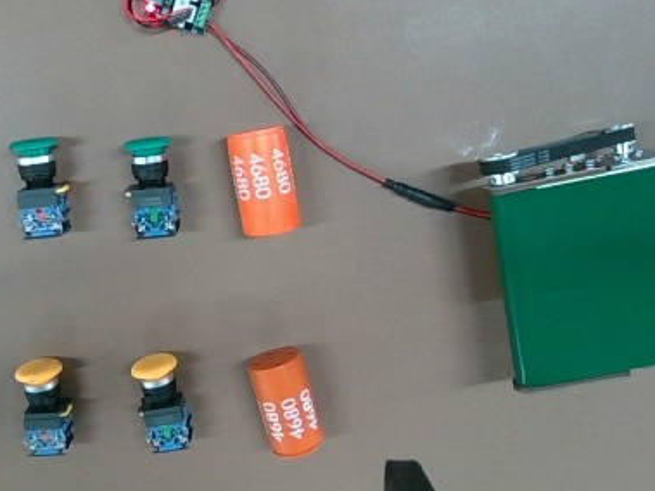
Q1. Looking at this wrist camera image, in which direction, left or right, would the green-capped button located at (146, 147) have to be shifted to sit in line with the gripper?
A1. right

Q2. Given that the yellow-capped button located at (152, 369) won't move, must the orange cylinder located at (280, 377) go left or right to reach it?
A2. left

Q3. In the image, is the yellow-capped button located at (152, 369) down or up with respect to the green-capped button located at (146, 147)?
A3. down

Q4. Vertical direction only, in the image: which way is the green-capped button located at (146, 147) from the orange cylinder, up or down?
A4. up

